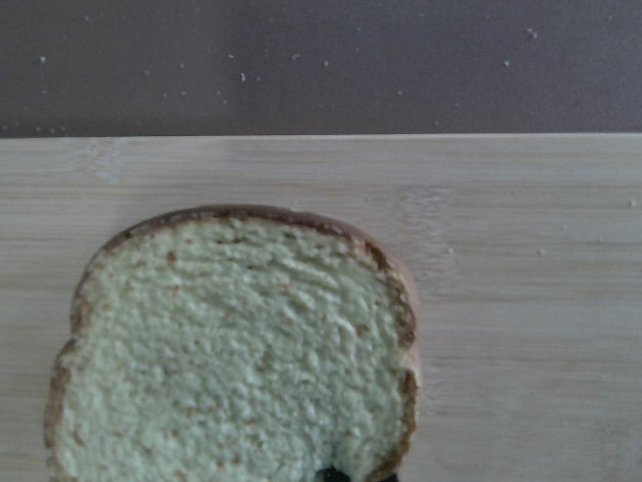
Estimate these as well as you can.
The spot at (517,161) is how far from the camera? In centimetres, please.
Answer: Around 16.7 cm.
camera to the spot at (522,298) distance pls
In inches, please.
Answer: The depth is 6.7 in.
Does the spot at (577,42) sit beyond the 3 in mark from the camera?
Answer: yes
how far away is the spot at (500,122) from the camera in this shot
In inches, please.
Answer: The depth is 6.9 in.
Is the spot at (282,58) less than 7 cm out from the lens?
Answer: no
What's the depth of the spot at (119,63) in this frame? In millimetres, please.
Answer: Roughly 184 mm from the viewpoint.
